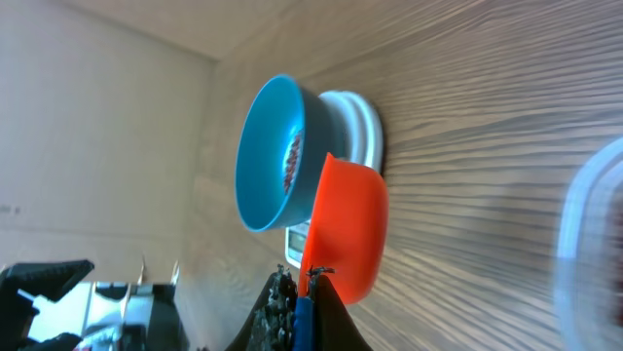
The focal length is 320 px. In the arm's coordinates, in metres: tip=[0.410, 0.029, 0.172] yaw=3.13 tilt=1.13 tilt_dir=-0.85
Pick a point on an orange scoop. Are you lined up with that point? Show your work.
Orange scoop: pixel (347, 233)
Spot straight below the gripper: (546, 283)
Offset right in the image ≈ -0.006 m
Offset up in the image ≈ 0.020 m
Image right, in the arm's axes = (cos(yaw), sin(yaw)) = (cos(3.13), sin(3.13)) = (-1.000, 0.012)
Image up, in the arm's axes = (-sin(yaw), cos(yaw)) = (-0.012, -1.000)
Move = offset right · image right + offset up · image up = -0.006 · (-1.000, 0.012) + 0.020 · (-0.012, -1.000) = (0.006, -0.020) m
Goal = tip + move = (0.410, 0.029) + (0.006, -0.020) = (0.416, 0.009) m
Distance to move = √(0.006² + (-0.020)²) = 0.021 m
Lined up (within 0.02 m)? 0.021 ≥ 0.02, so no
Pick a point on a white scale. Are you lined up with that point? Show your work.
White scale: pixel (351, 110)
Spot straight below the gripper: (546, 283)
Offset right in the image ≈ -0.130 m
Offset up in the image ≈ 0.168 m
Image right, in the arm's axes = (cos(yaw), sin(yaw)) = (cos(3.13), sin(3.13)) = (-1.000, 0.012)
Image up, in the arm's axes = (-sin(yaw), cos(yaw)) = (-0.012, -1.000)
Move = offset right · image right + offset up · image up = -0.130 · (-1.000, 0.012) + 0.168 · (-0.012, -1.000) = (0.128, -0.170) m
Goal = tip + move = (0.410, 0.029) + (0.128, -0.170) = (0.538, -0.141) m
Distance to move = √(0.128² + (-0.170)²) = 0.213 m
Lined up (within 0.02 m)? 0.213 ≥ 0.02, so no
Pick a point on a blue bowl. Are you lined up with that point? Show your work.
Blue bowl: pixel (288, 112)
Spot straight below the gripper: (546, 283)
Offset right in the image ≈ -0.220 m
Offset up in the image ≈ 0.198 m
Image right, in the arm's axes = (cos(yaw), sin(yaw)) = (cos(3.13), sin(3.13)) = (-1.000, 0.012)
Image up, in the arm's axes = (-sin(yaw), cos(yaw)) = (-0.012, -1.000)
Move = offset right · image right + offset up · image up = -0.220 · (-1.000, 0.012) + 0.198 · (-0.012, -1.000) = (0.218, -0.201) m
Goal = tip + move = (0.410, 0.029) + (0.218, -0.201) = (0.628, -0.172) m
Distance to move = √(0.218² + (-0.201)²) = 0.297 m
Lined up (within 0.02 m)? 0.297 ≥ 0.02, so no
